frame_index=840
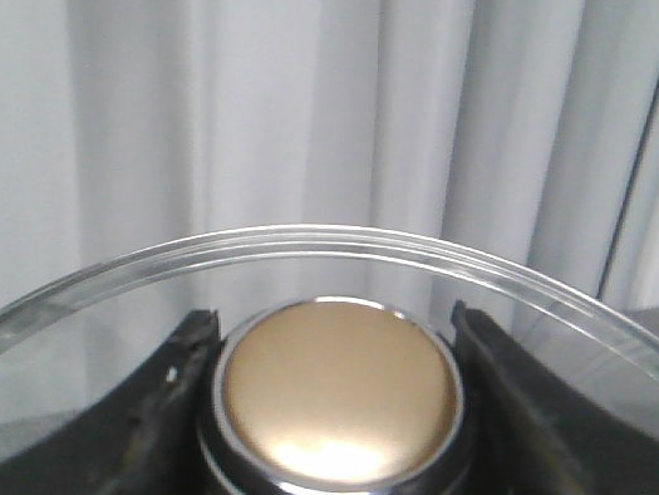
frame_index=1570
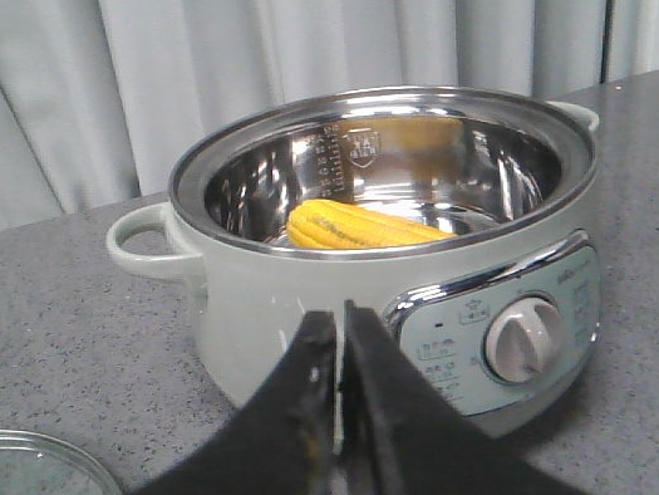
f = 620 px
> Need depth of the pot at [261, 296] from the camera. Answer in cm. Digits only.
28
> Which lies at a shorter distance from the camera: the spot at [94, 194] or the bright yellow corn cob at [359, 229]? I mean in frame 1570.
bright yellow corn cob at [359, 229]
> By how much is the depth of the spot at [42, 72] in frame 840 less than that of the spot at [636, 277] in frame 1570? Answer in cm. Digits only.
7
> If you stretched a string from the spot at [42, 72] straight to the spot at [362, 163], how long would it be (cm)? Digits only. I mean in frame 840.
25
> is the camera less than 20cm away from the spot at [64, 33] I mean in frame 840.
No
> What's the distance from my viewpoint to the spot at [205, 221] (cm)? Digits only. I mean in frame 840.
52
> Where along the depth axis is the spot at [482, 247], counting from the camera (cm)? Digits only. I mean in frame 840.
64
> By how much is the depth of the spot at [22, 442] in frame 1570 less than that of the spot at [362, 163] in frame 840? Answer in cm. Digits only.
13
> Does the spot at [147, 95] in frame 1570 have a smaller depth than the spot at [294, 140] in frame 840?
No
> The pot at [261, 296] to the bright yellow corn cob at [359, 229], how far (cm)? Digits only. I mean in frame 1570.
11
